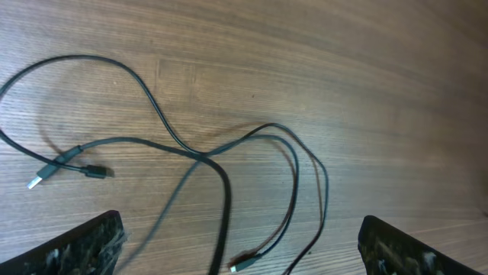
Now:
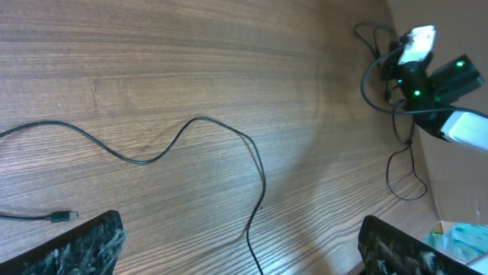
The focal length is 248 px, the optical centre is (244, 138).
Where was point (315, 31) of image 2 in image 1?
[438, 47]
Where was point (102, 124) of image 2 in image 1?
[157, 117]
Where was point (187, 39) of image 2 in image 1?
[281, 29]
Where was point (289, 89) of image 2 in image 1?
[384, 116]
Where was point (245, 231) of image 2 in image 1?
[284, 274]
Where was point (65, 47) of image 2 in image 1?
[138, 14]
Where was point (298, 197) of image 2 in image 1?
[356, 249]
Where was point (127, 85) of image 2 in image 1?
[197, 74]
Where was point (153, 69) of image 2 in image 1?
[232, 59]
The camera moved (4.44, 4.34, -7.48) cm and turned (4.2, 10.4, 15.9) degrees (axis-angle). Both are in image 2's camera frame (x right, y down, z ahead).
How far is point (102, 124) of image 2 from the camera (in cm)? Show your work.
Match in image 1: (157, 117)
Lens distortion: small
With the camera's turn undone = (157, 117) rotated by (-4.2, -10.4, -15.9) degrees = (103, 167)
Parallax in y = 167 − 124 = 43 px
Pixels from centre = 167 − 138 = 29 px
Depth = (focal length × move down − pixels from centre × move ahead) / parallax = (248 × 4.34 − 29 × (-7.48)) / 43 = (1076.32 − (-216.92)) / 43 = 1293.24 / 43 = 30.1 cm
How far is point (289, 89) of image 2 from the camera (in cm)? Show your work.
Match in image 1: (384, 116)
Lens distortion: small
With the camera's turn undone = (384, 116) rotated by (-4.2, -10.4, -15.9) degrees = (322, 107)
Parallax in x = 322 − 289 = 33 px
Pixels from centre = 322 − 244 = 78 px
Depth = (focal length × move right − pixels from centre × move ahead) / parallax = (248 × 4.44 − 78 × (-7.48)) / 33 = (1101.12 − (-583.44)) / 33 = 1684.56 / 33 = 51.0 cm
